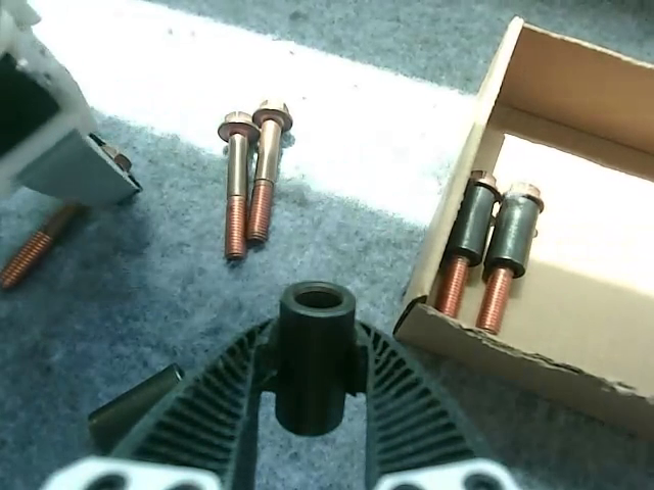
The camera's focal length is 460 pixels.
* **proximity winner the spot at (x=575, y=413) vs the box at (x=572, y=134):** the spot at (x=575, y=413)
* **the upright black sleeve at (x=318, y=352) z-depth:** 4 in
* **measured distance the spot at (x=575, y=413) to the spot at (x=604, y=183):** 5 in
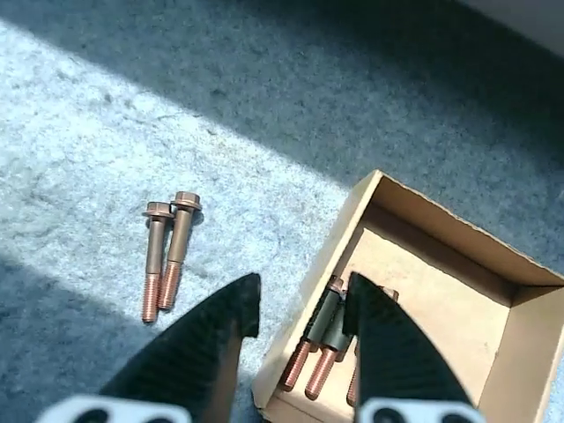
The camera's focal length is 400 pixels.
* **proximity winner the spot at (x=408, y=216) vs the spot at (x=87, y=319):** the spot at (x=87, y=319)
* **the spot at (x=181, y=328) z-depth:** 4 in
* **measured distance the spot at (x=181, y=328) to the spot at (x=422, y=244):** 9 in
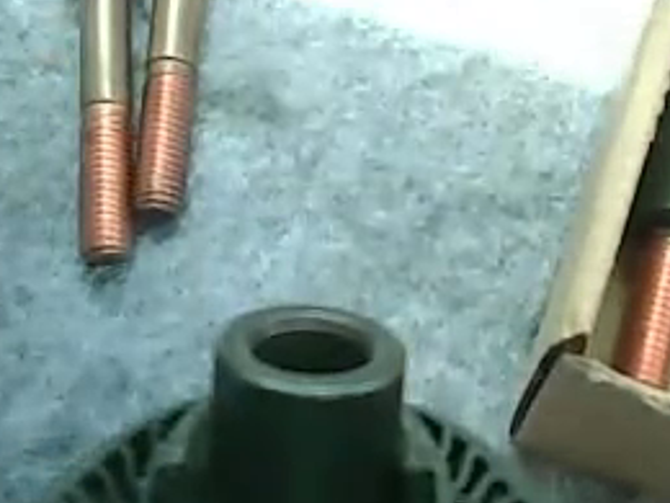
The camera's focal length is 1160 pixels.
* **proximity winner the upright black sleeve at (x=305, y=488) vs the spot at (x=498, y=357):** the upright black sleeve at (x=305, y=488)
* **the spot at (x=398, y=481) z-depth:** 4 in
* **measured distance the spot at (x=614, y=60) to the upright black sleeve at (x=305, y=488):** 6 in
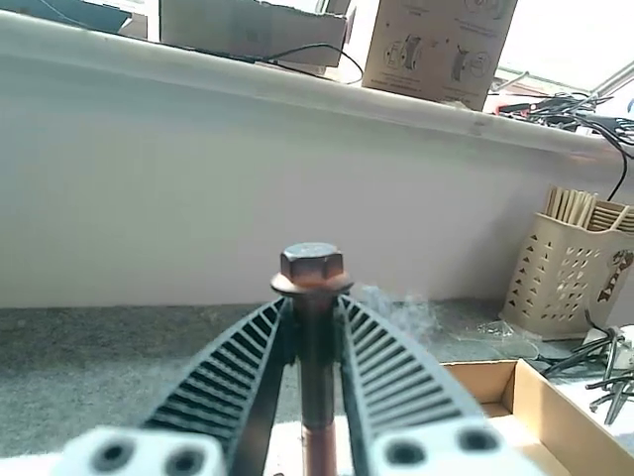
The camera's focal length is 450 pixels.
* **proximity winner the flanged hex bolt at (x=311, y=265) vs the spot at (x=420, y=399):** the spot at (x=420, y=399)
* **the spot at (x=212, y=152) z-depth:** 18 in
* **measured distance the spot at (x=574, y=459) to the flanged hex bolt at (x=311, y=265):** 14 in
